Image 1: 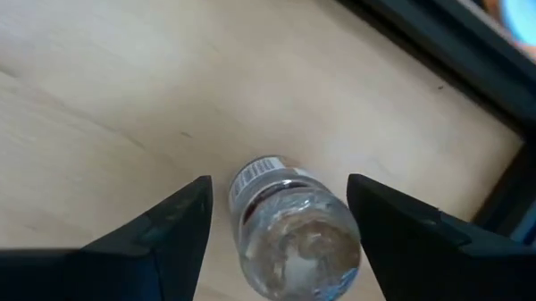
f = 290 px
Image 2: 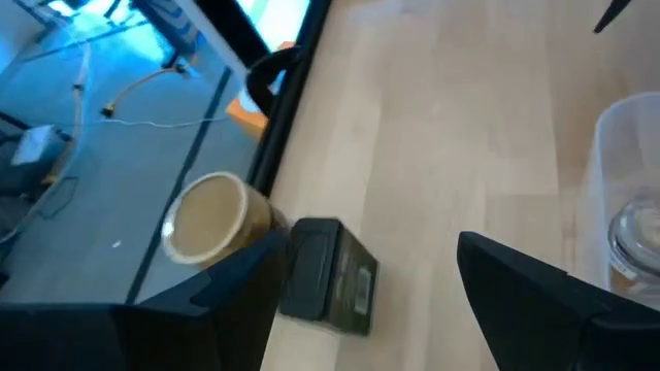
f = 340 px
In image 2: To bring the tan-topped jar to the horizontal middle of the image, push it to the right.
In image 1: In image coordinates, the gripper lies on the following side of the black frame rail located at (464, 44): left.
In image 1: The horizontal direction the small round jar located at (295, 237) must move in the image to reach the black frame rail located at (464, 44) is right.
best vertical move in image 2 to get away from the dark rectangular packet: up
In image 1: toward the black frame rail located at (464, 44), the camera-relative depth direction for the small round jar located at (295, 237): farther
